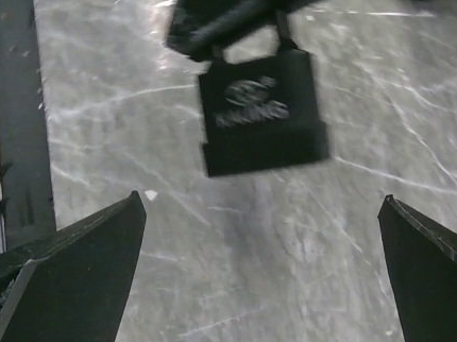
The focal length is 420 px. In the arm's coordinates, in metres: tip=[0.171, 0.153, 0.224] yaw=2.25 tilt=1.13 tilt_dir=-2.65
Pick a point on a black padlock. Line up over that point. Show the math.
Black padlock: pixel (258, 102)
Going straight down, the gripper lands at: (175, 232)
Offset right in the picture ≈ 0.004 m
Offset up in the picture ≈ 0.046 m
Picture right, in the arm's axes = (cos(yaw), sin(yaw)) = (cos(2.25), sin(2.25)) = (-0.628, 0.778)
Picture up, in the arm's axes = (-sin(yaw), cos(yaw)) = (-0.778, -0.628)
Move = offset right × picture right + offset up × picture up = 0.004 × (-0.628, 0.778) + 0.046 × (-0.778, -0.628) = (-0.038, -0.026) m
New position = tip + move = (0.171, 0.153) + (-0.038, -0.026) = (0.133, 0.127) m
Distance to move = √((-0.038)² + (-0.026)²) = 0.046 m
Lined up before the move (within 0.02 m)? 0.046 ≥ 0.02, so no
